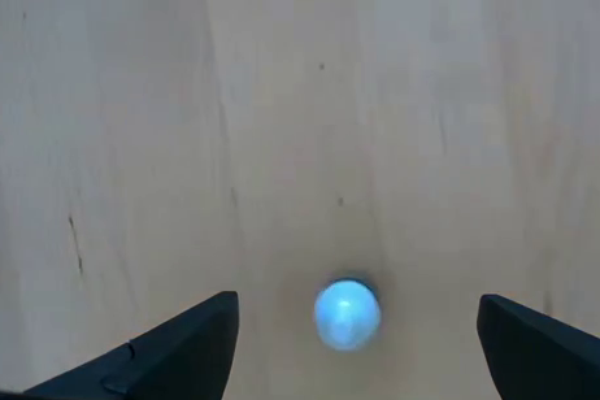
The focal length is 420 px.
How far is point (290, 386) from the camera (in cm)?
15.0
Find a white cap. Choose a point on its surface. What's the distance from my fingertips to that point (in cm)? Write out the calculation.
Where the fingertips would meet: pixel (357, 311), depth ≈ 11.0 cm
White cap: pixel (347, 316), depth ≈ 10.6 cm
Ahead = object depth - fingertip depth = 10.6 - 11.0 = -0.4 cm
Right of the fingertips ≈ -0.3 cm
Down from the fingertips ≈ 0.1 cm
Total distance = √(ahead² + right² + down²) = √((-0.4)² + (-0.3)² + 0.1²) = 0.5 cm
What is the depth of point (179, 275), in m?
0.154
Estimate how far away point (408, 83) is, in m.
0.141
